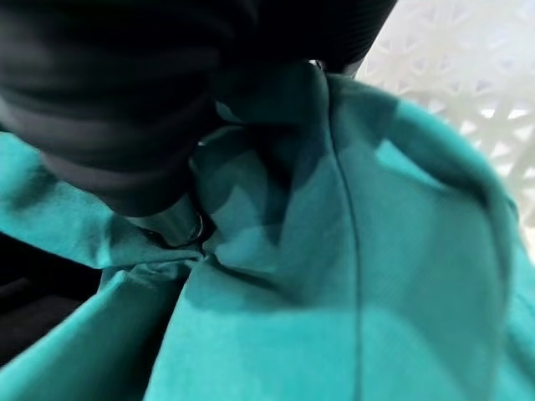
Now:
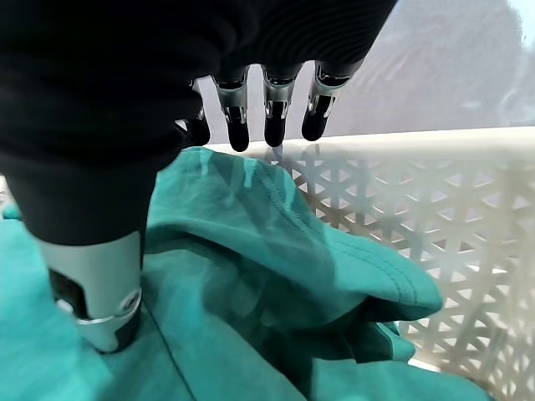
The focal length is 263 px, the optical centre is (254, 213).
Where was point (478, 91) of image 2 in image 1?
out of view
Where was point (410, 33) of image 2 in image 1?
out of view
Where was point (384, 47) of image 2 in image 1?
out of view
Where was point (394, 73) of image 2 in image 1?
out of view
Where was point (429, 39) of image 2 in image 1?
out of view
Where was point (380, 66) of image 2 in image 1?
out of view
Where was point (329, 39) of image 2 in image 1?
on the gripper
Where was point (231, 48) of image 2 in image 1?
on the gripper
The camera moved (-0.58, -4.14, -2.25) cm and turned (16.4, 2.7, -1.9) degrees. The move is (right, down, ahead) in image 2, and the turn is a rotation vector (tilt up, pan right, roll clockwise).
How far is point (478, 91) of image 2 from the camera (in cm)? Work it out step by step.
Match in image 1: out of view, so can't triangulate
Depth ≈ 26.0 cm
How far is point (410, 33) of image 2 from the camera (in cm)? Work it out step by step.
Match in image 1: out of view, so can't triangulate
Depth ≈ 26.9 cm
